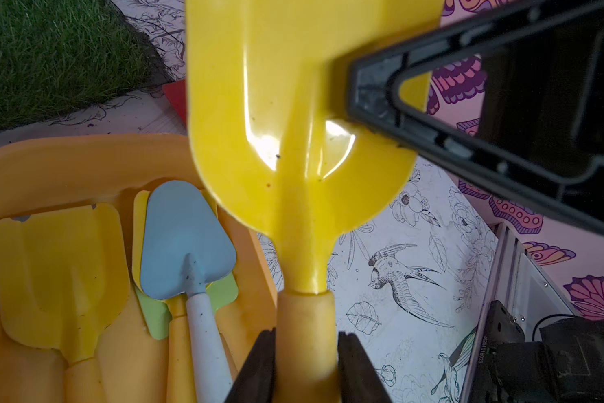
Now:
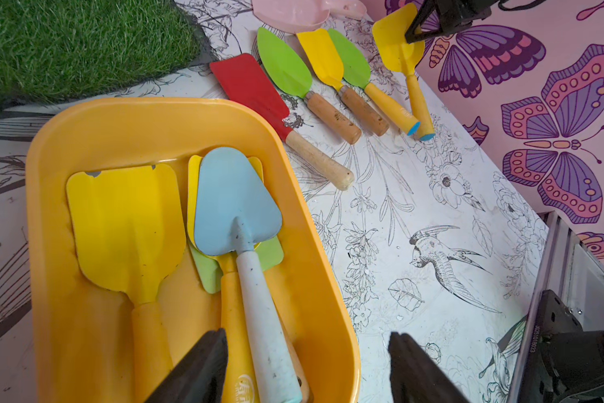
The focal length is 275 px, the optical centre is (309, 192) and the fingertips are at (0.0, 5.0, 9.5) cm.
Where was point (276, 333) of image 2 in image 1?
[224, 385]
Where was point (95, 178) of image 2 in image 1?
[23, 223]
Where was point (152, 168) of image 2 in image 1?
[92, 208]
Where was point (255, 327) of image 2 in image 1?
[203, 380]
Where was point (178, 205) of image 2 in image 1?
[122, 246]
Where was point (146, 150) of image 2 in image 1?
[85, 186]
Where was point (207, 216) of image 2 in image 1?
[155, 257]
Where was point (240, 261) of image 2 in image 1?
[190, 305]
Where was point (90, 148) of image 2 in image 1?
[16, 192]
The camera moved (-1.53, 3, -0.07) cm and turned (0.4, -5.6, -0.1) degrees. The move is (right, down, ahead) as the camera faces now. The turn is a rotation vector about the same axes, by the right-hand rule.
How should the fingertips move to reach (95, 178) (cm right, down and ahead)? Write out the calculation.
In image 1: (23, 223)
Lens distortion: small
With the camera's turn undone = (23, 223) rotated by (-0.4, 5.6, 0.1) degrees = (74, 222)
Shift in y = 222 - 178 = 44 px
Pixels from centre = 222 - 192 = 30 px
Depth = (focal length × move down - pixels from centre × move ahead) / shift = (275 × 3 - 30 × (-0.07)) / 44 = (825 - (-2.1)) / 44 = 827.1 / 44 = 18.8 cm
Right of the camera = (x - centre x) × depth / focal length = (95 - 309) × 18.8 / 275 = -14.6 cm
Down from the camera = (y - centre y) × depth / focal length = (178 - 192) × 18.8 / 275 = -1.0 cm
From the fingertips = (right, down, depth) - fingertips = (-14.6, -1.0, 18.8) - (0.0, 5.0, 9.5) = (-14.6, -6.0, 9.3) cm
Between the fingers? no
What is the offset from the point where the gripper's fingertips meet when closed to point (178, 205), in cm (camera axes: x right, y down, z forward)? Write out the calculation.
In image 1: (122, 246)
Lens distortion: small
With the camera's turn undone = (122, 246) rotated by (-0.4, 5.6, 0.1) degrees = (159, 245)
Shift in y = 245 - 205 = 40 px
Pixels from centre = 245 - 192 = 53 px
Depth = (focal length × move down - pixels from centre × move ahead) / shift = (275 × 3 - 53 × (-0.07)) / 40 = (825 - (-3.71)) / 40 = 828.71 / 40 = 20.7 cm
Right of the camera = (x - centre x) × depth / focal length = (178 - 309) × 20.7 / 275 = -9.9 cm
Down from the camera = (y - centre y) × depth / focal length = (205 - 192) × 20.7 / 275 = 1.0 cm
From the fingertips = (right, down, depth) - fingertips = (-9.9, 1.0, 20.7) - (0.0, 5.0, 9.5) = (-9.9, -4.0, 11.2) cm
Between the fingers? no
